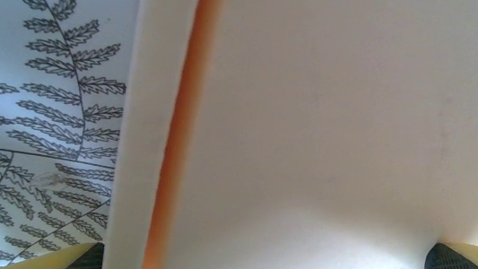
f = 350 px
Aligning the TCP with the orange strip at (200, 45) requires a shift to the left.
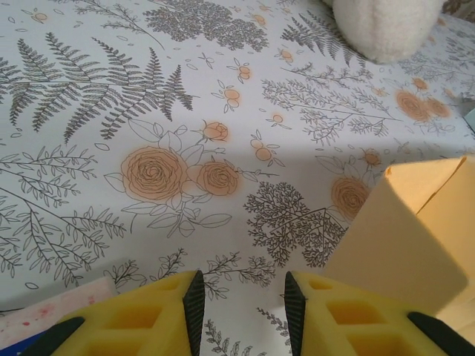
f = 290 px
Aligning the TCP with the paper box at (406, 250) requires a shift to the right.
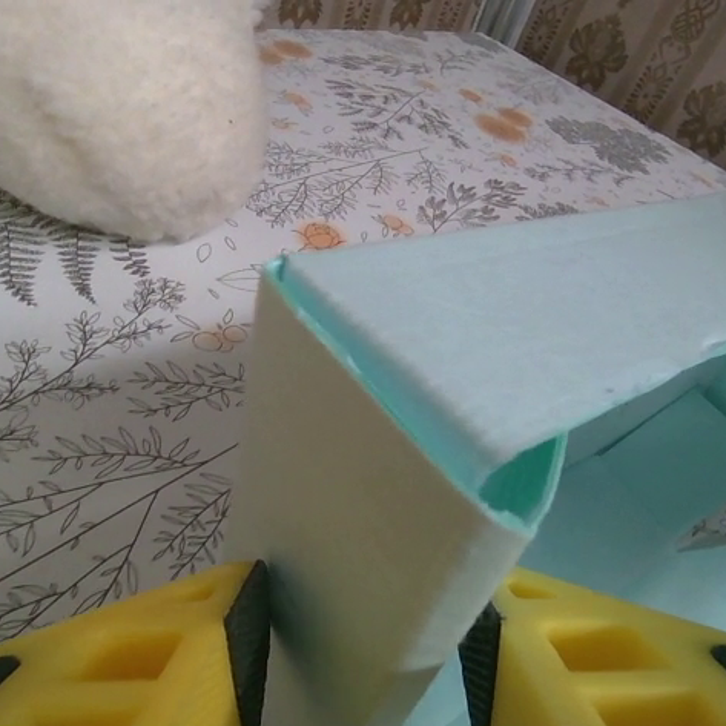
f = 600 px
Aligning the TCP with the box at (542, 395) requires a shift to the right.
